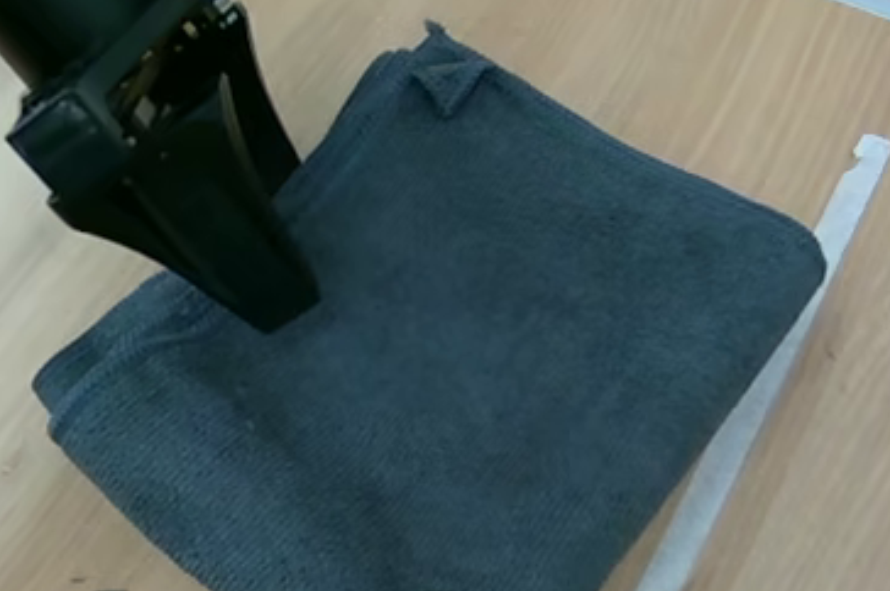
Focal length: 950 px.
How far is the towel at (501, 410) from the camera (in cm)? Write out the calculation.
Physical size ≈ 16.6 cm
Endpoints: (287, 187), (631, 544)
Size in the image = √((631 − 287)² + (544 − 187)²) = 496 px
Depth = focal length × physical size / size in the image = 950 × 16.6 / 496 = 31.8 cm
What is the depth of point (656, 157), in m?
0.356
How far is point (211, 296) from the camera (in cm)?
28.0
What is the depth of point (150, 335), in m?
0.304
